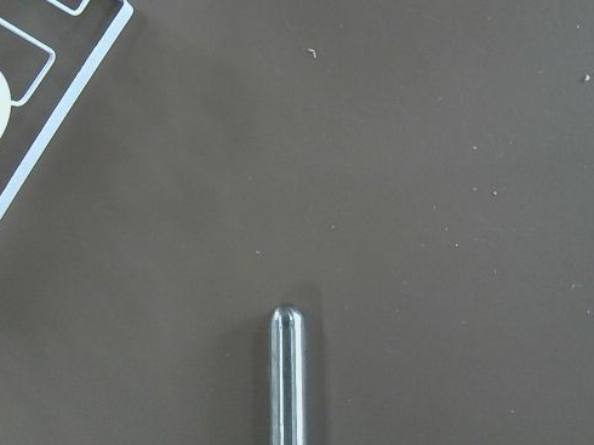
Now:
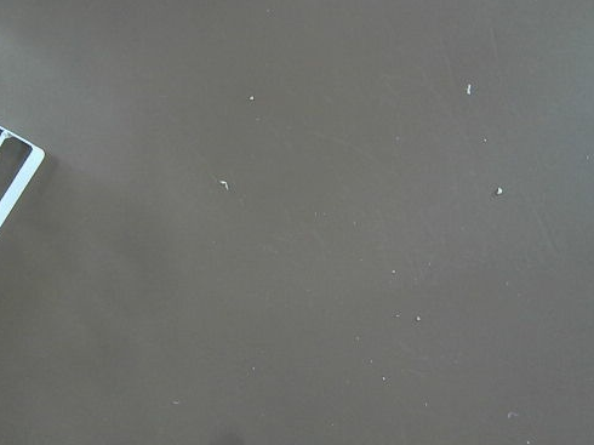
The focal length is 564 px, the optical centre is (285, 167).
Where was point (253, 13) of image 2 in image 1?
out of view
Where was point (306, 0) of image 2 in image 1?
out of view
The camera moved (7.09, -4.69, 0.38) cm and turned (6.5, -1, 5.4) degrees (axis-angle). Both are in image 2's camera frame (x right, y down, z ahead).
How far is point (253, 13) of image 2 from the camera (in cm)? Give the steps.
In image 1: out of view, so can't triangulate
Depth by eye ~ 40.3 cm
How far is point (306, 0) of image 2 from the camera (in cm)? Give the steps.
In image 1: out of view, so can't triangulate
Depth by eye ~ 40.2 cm
